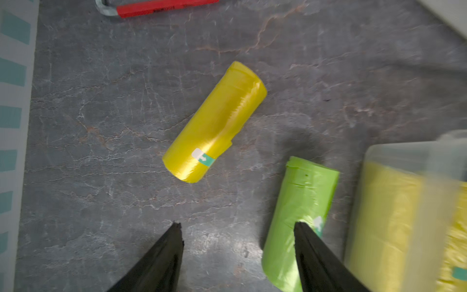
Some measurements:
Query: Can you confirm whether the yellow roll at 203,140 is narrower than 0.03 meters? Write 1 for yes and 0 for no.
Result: 0
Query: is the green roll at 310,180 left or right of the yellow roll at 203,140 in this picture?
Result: Right.
